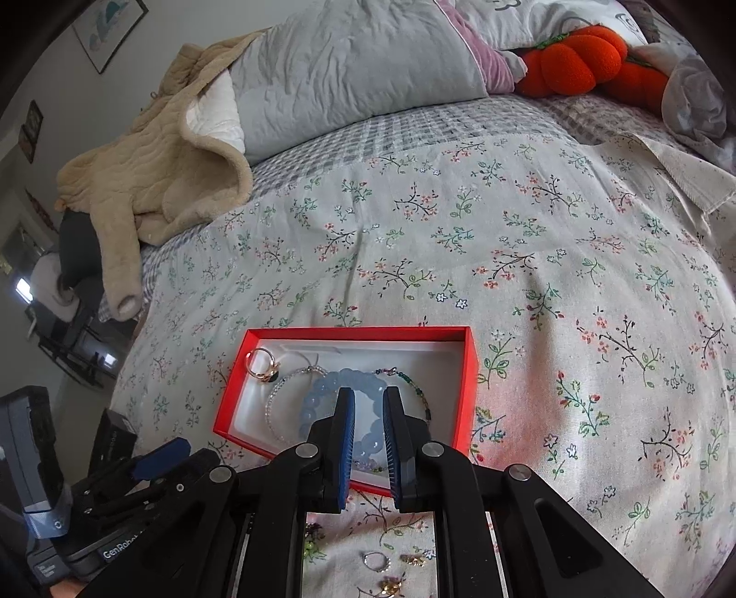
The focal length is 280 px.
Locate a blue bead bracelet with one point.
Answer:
(321, 395)

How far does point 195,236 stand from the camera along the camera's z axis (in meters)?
0.474

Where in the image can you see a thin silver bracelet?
[280, 405]

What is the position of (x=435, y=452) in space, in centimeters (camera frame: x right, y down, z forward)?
(1.9, 3.7, 7.5)

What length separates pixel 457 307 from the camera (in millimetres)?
220

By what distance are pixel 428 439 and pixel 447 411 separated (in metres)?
0.066

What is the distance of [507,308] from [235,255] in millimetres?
417

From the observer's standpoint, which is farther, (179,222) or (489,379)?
(179,222)

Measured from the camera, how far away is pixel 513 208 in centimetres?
27.0

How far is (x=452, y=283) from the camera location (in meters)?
0.233

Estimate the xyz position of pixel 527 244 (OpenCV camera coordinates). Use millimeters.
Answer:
(152, -76, 236)

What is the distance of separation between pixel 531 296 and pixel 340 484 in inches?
7.89

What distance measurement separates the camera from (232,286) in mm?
399

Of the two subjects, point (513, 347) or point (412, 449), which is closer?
point (412, 449)

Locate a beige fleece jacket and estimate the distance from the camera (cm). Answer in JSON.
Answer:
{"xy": [152, 183], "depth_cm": 63.8}

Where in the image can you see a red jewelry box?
[468,395]

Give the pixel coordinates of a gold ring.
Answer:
(261,365)

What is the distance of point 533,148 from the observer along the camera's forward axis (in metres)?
0.265

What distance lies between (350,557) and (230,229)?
479mm

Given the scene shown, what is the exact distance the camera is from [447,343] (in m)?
0.158

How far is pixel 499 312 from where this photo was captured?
204 millimetres
